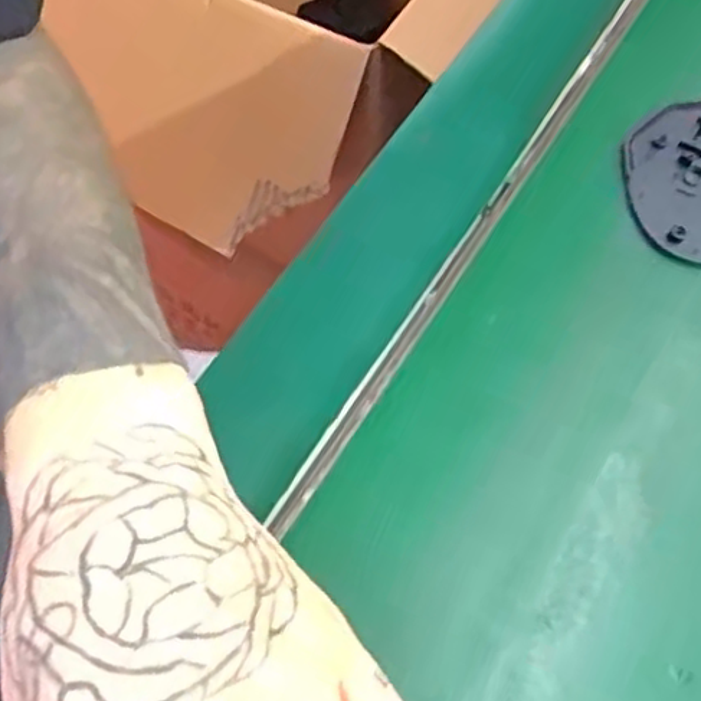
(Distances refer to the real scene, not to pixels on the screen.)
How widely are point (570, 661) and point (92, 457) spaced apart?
0.524 ft

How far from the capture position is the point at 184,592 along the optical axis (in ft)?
0.696

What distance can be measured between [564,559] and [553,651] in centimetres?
3.0

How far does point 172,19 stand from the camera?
2.032 feet

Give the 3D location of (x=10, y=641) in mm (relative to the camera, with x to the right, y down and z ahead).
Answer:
(-81, 68, 210)

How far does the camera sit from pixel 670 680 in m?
0.276

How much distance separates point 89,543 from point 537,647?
14.5 centimetres

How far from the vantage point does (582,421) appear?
12.44 inches

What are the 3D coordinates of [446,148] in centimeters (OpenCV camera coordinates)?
(4.2, -8.8, 36.7)

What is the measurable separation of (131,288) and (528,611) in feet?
0.538

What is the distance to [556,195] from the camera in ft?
1.166

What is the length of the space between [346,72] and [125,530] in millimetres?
424

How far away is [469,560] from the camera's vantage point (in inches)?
11.43

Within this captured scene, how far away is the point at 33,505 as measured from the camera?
223 mm

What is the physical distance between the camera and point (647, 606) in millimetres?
286

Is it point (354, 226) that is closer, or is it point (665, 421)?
point (665, 421)

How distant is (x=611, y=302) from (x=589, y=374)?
0.032m

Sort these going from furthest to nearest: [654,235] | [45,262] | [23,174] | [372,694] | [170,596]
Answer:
[654,235]
[23,174]
[45,262]
[372,694]
[170,596]

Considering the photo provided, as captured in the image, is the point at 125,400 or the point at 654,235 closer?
the point at 125,400

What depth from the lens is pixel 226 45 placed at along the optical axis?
0.611 meters

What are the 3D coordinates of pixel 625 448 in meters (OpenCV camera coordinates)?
(0.098, 0.034, 0.310)

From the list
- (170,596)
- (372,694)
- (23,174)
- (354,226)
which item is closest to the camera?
(170,596)

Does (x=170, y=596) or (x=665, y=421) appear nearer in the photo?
(x=170, y=596)
